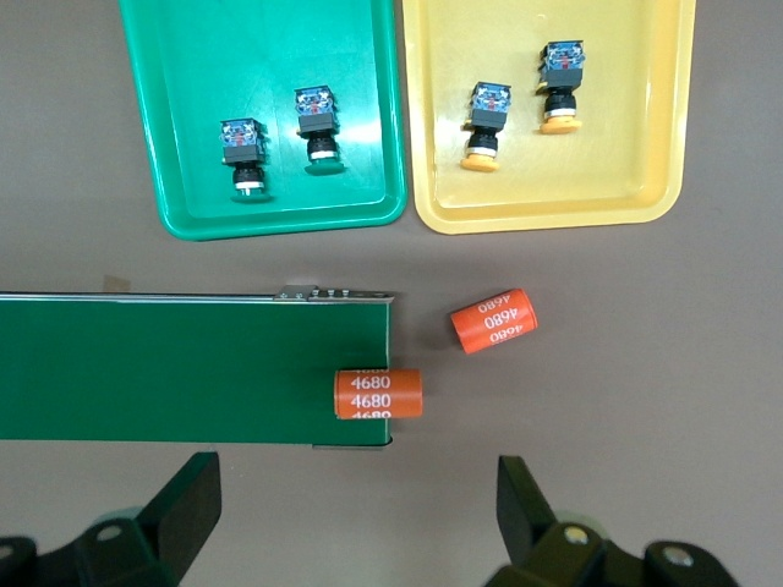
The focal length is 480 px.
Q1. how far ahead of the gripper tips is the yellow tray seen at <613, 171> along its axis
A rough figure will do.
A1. Roughly 34 cm.

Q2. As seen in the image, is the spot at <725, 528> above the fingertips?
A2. Nope.

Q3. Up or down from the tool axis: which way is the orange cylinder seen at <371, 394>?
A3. In the gripper's frame, the vertical direction toward the orange cylinder seen at <371, 394> is down.

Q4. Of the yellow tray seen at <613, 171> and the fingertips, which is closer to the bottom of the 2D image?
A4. The fingertips are closer to the bottom edge than the yellow tray seen at <613, 171>.

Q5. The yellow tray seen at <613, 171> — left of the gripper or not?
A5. nope

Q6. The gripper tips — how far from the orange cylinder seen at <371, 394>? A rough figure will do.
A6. About 27 cm from the orange cylinder seen at <371, 394>.

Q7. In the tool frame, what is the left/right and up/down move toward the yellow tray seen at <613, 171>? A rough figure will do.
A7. To center the yellow tray seen at <613, 171> on the tool axis, the gripper moves 24 cm right and 15 cm up.

